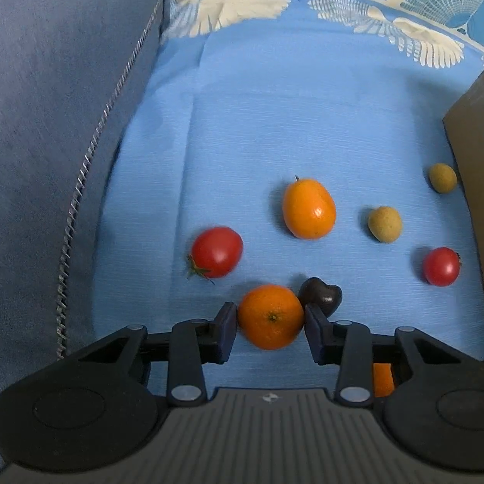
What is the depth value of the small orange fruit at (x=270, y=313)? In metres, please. 0.146 metres
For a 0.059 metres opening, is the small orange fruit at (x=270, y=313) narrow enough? Yes
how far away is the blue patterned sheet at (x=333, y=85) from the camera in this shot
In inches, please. 10.1 inches
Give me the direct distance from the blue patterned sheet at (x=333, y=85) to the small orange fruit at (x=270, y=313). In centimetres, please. 23.4 centimetres
